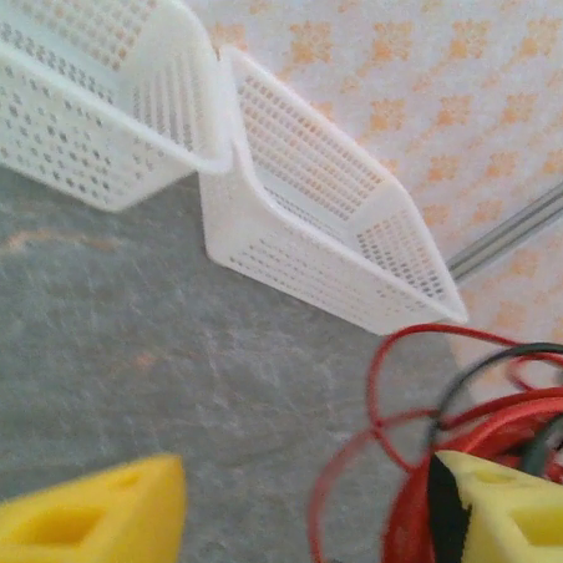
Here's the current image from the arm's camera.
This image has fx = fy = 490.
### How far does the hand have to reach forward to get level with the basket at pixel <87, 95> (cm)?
Estimated 22.6 cm.

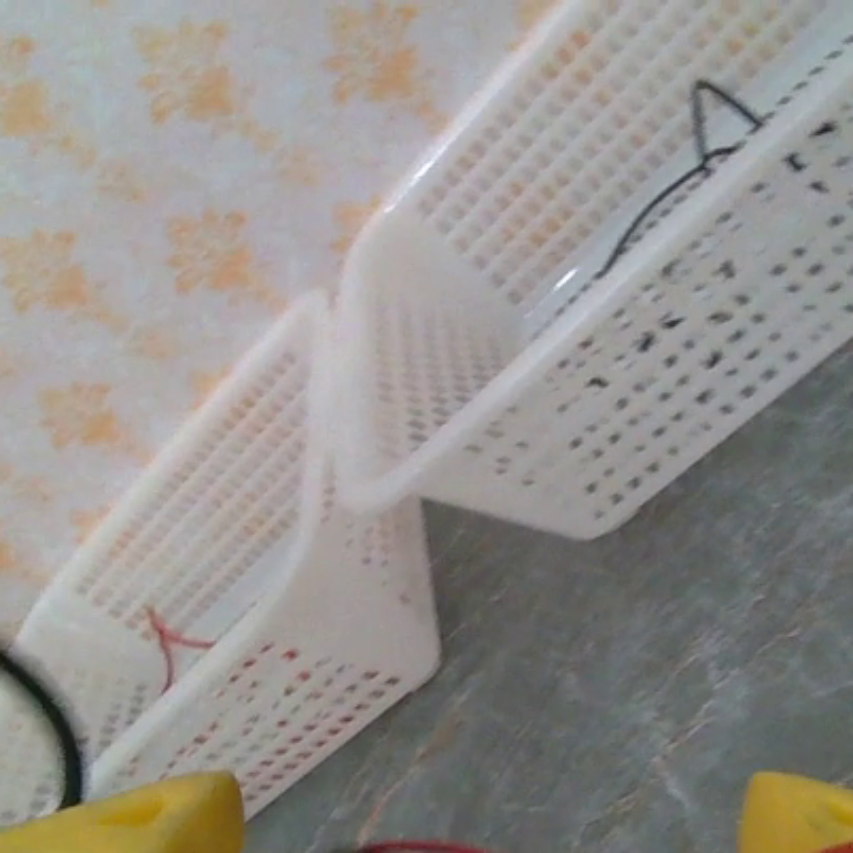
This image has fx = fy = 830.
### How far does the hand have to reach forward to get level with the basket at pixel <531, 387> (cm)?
Estimated 17.0 cm.

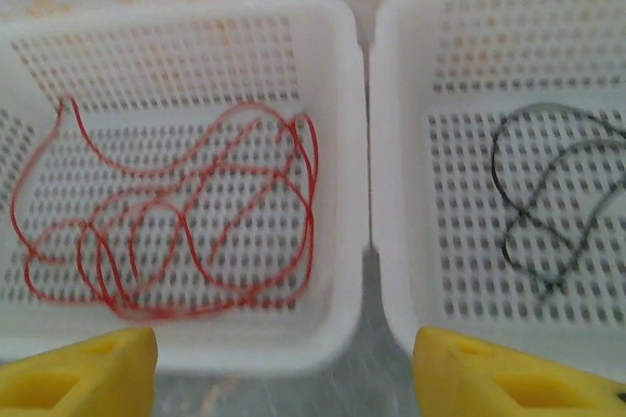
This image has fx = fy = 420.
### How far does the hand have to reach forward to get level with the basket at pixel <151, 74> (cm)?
Estimated 31.9 cm.

